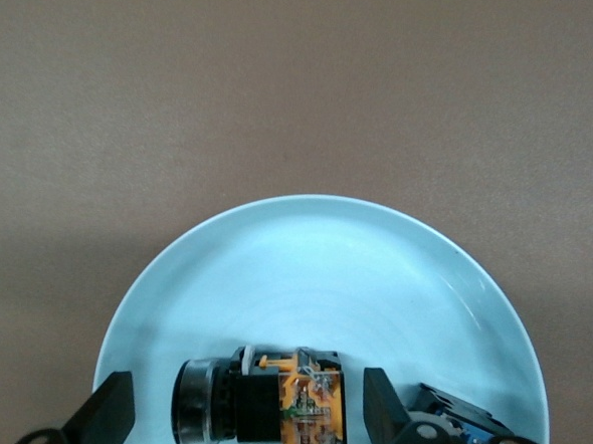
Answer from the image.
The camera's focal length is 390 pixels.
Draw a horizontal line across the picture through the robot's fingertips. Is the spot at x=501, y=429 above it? no
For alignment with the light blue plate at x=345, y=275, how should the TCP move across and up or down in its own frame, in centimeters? right: 4.1 cm, then up: 4.1 cm
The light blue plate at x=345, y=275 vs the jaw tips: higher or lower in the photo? higher
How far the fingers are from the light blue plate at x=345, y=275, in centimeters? 6.0 cm
